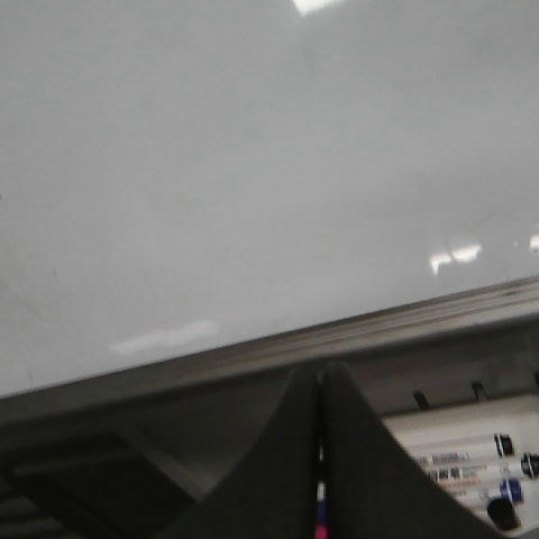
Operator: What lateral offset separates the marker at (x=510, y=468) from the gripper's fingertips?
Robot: Right 125mm
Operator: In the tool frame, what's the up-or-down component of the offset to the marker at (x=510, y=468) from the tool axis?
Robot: Down 180mm
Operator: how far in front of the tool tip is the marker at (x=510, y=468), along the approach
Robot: ~184mm
